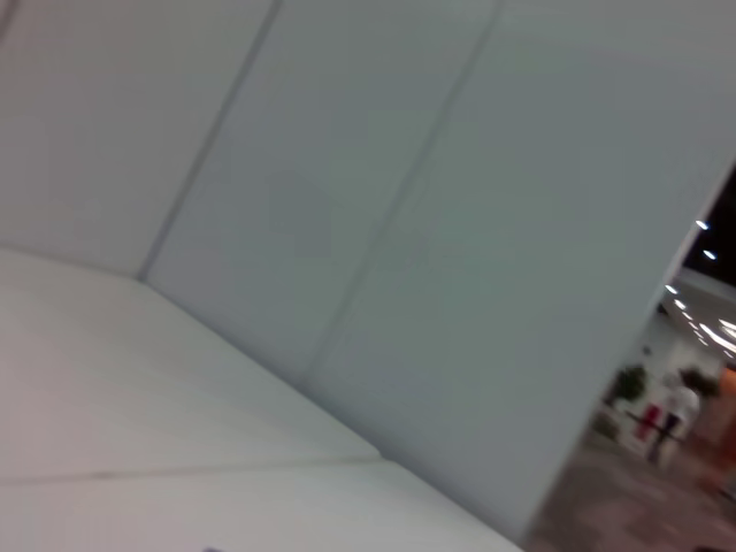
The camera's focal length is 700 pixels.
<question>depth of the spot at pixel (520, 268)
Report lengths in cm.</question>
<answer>88.6 cm</answer>
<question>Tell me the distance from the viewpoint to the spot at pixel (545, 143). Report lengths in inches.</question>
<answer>34.8 in</answer>
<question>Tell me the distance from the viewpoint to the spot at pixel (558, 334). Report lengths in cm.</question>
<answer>85.9 cm</answer>
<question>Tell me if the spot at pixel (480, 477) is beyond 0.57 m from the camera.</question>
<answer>Yes</answer>
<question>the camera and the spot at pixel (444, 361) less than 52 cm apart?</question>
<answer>No</answer>
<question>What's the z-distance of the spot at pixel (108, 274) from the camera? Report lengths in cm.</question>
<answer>113.0 cm</answer>
